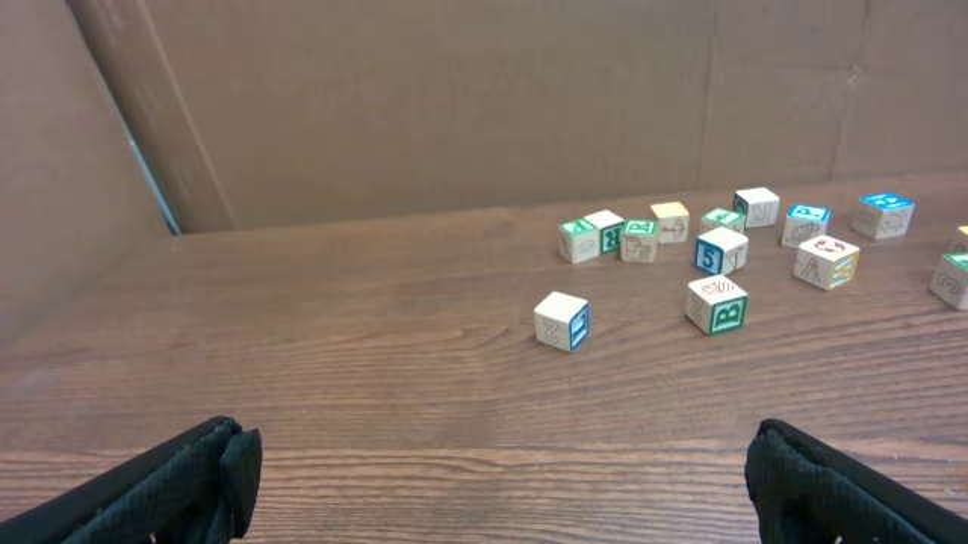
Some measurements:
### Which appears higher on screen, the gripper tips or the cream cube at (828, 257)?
the cream cube at (828, 257)

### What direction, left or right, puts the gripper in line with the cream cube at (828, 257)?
right

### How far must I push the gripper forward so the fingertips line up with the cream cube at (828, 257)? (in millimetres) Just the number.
279

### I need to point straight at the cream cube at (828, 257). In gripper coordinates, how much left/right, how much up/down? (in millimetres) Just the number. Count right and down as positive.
(269, 85)

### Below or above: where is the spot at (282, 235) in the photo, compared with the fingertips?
above

